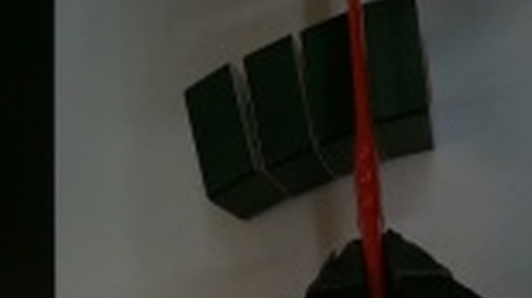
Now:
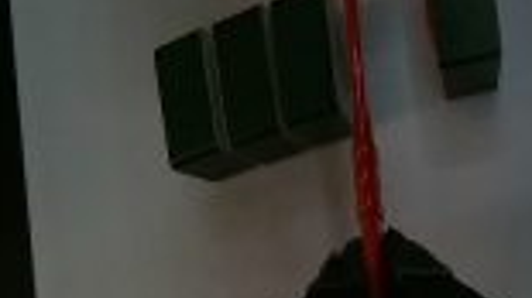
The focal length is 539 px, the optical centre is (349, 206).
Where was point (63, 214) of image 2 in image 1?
[88, 228]
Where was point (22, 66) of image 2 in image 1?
[59, 82]
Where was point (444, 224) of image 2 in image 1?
[476, 262]
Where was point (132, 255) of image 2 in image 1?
[156, 273]
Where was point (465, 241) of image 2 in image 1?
[496, 280]
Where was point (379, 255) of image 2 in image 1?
on the gripper
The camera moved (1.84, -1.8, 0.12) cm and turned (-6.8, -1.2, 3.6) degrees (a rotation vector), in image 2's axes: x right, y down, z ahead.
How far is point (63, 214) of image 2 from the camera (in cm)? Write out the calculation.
Same point in image 1: (88, 228)
Lens distortion: small
With the camera's turn undone = (88, 228) rotated by (6.8, 1.2, -3.6) degrees = (102, 180)
Parallax in x = 102 - 63 = 39 px
Pixels from centre = 102 - 349 = -247 px
Depth = (focal length * move right - pixels from centre * move ahead) / parallax = (539 * 1.84 - (-247) * 0.12) / 39 = (991.76 - (-29.64)) / 39 = 1021.4 / 39 = 26.2 cm
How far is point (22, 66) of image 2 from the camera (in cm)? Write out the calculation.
Same point in image 1: (59, 82)
Lens distortion: small, but non-square pixels can throw off triangulation
Estimated depth: about 27.6 cm
